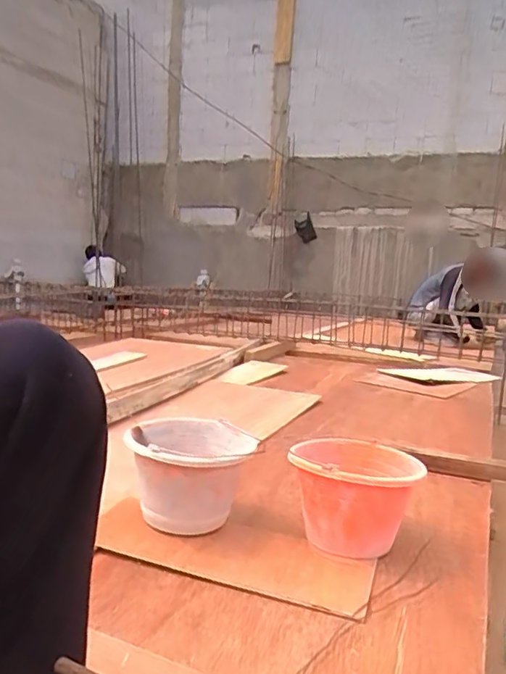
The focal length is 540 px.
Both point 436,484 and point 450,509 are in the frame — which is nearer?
point 450,509

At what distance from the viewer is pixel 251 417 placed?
6.645 ft

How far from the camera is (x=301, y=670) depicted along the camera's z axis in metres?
0.689

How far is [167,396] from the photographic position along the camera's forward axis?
2.080 m

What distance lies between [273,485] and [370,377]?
1.637 metres

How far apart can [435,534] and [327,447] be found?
27.7 cm

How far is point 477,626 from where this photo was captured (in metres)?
0.795

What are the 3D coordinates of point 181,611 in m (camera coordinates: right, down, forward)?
(-0.107, 0.413, 0.808)

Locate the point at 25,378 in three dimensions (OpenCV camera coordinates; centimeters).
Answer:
(-17.0, 3.1, 40.1)

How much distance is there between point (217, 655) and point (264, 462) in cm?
73.6

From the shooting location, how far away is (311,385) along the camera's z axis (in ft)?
9.013

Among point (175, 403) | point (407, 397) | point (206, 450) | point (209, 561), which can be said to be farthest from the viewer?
point (407, 397)

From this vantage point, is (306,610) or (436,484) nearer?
(306,610)

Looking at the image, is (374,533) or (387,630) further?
(374,533)

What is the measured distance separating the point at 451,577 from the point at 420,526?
0.693ft

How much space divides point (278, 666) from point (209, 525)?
330mm

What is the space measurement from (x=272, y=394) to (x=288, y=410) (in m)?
0.212

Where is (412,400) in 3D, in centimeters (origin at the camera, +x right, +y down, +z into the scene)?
(72.0, 28.7, 242.7)

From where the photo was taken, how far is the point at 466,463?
1468mm

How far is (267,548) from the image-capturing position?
39.61 inches

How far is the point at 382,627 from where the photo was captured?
79.3cm

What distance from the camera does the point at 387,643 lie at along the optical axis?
2.474 ft

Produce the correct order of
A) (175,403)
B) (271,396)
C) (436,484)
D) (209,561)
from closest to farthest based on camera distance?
1. (209,561)
2. (436,484)
3. (175,403)
4. (271,396)
